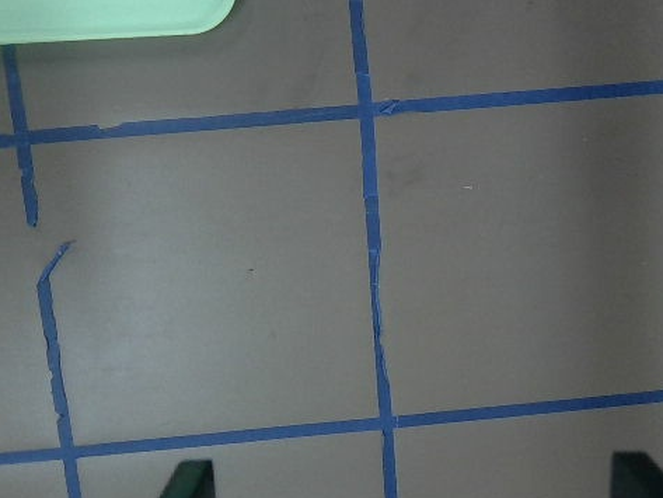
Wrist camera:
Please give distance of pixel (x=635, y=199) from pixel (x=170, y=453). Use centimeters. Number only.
40.0
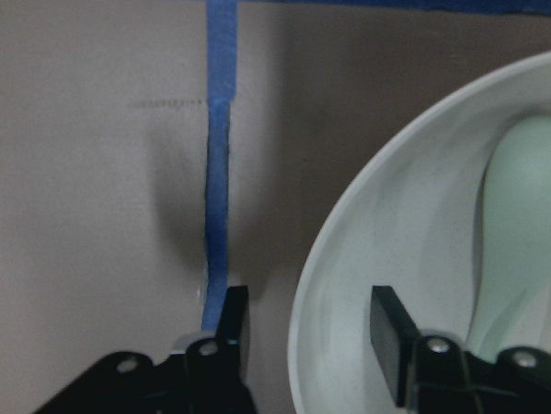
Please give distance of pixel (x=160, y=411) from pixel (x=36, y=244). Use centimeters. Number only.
10.2
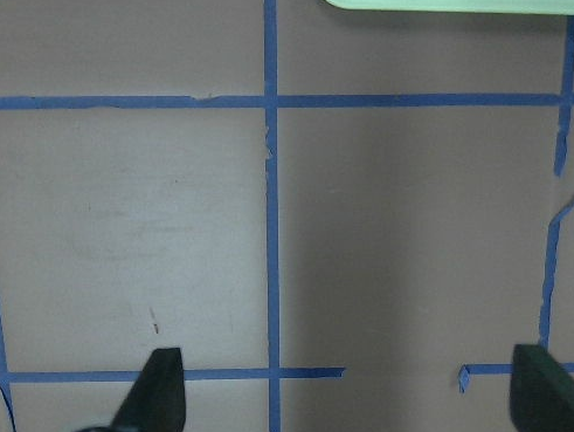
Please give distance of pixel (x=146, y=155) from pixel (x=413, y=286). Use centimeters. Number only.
24.7
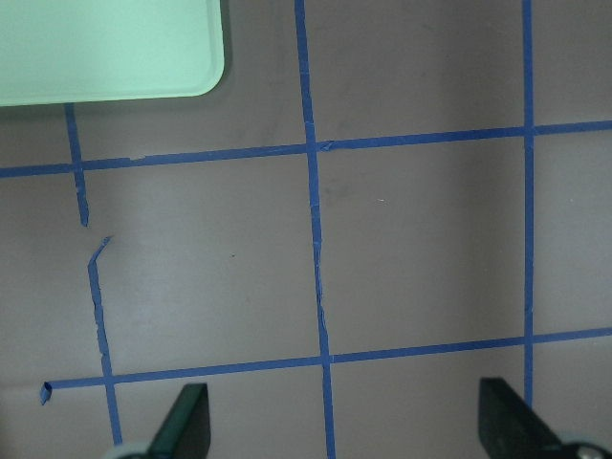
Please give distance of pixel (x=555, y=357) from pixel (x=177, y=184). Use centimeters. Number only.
47.3
